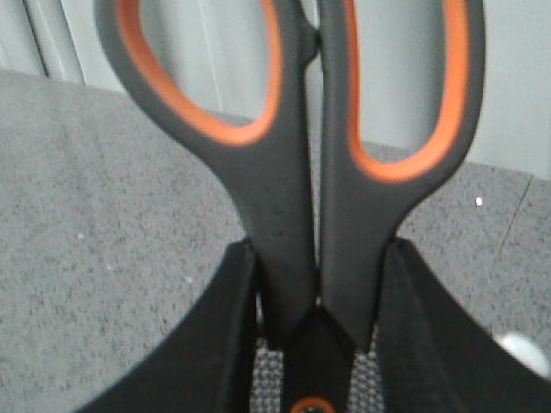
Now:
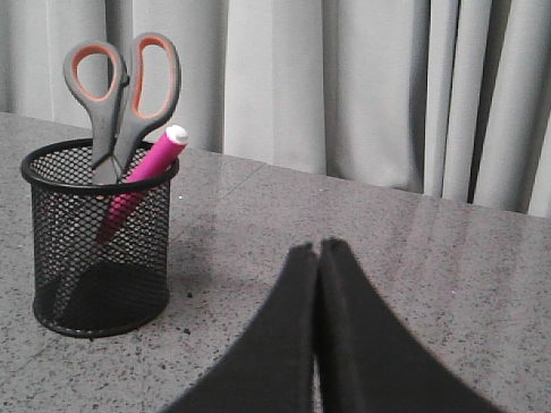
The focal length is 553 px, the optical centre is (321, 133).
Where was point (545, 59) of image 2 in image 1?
out of view
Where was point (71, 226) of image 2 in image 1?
out of view
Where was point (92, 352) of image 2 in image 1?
out of view
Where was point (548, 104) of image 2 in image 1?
out of view
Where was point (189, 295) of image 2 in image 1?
out of view
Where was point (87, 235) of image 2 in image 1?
out of view
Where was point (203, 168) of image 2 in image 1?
[437, 196]
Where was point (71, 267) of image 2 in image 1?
out of view
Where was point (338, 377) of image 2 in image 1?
on the gripper
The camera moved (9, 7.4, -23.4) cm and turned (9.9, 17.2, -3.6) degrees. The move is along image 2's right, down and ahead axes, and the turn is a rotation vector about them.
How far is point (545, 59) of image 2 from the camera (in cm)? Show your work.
In image 1: out of view, so can't triangulate
Depth by eye: about 58.6 cm
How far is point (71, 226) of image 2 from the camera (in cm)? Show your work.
In image 1: out of view, so can't triangulate
Depth by eye: about 31.7 cm
